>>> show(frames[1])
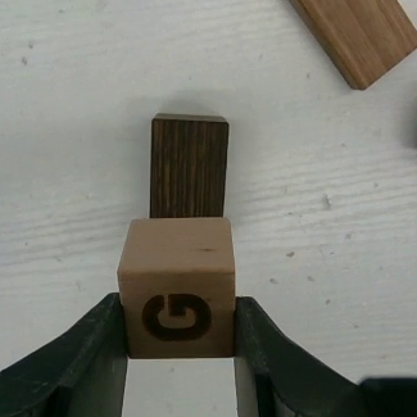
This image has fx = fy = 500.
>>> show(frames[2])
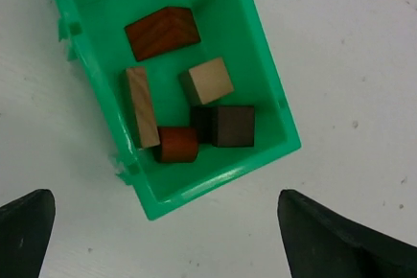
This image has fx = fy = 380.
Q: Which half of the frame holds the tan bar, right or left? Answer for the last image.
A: left
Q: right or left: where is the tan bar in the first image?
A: right
